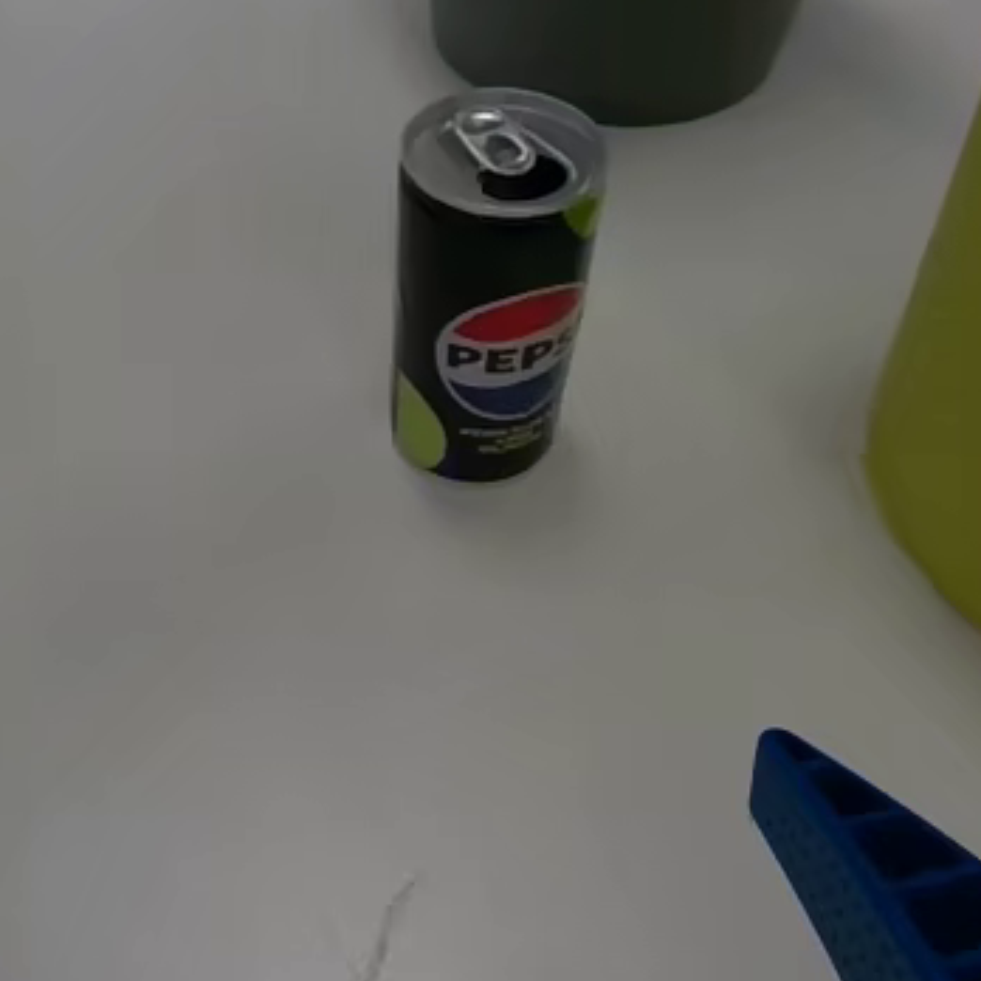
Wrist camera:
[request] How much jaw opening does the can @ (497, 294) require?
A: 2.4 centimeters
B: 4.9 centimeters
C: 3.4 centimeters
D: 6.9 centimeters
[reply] B
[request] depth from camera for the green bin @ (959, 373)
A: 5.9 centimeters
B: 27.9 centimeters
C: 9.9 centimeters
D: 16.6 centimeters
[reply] B
